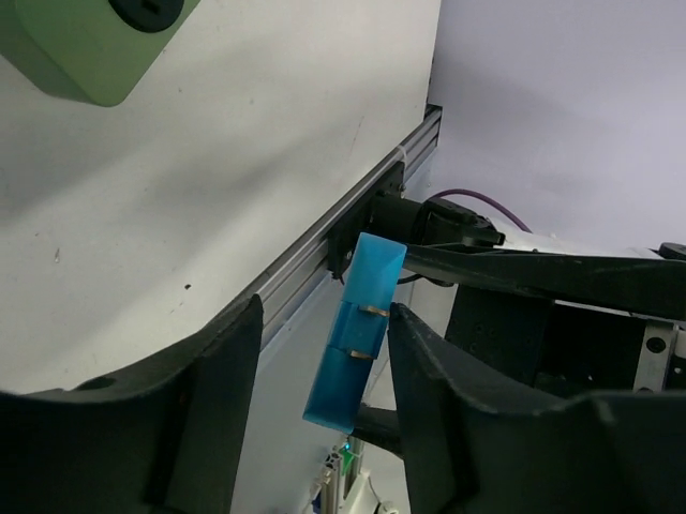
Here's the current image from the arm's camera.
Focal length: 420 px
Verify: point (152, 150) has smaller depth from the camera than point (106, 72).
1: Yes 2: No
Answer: 2
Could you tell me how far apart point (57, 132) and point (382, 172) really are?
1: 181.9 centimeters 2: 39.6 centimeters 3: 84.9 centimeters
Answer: 2
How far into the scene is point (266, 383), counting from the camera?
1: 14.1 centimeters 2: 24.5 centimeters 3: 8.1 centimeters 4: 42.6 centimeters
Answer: 4
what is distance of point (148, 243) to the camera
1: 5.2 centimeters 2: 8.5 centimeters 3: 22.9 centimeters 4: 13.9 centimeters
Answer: 3
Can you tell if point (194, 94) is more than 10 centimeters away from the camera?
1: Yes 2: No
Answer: 1
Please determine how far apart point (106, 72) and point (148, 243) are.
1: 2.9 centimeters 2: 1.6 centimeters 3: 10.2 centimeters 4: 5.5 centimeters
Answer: 3
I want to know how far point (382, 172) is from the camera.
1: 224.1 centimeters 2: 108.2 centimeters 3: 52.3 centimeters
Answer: 3
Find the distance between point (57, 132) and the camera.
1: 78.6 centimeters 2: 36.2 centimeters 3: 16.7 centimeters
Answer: 3
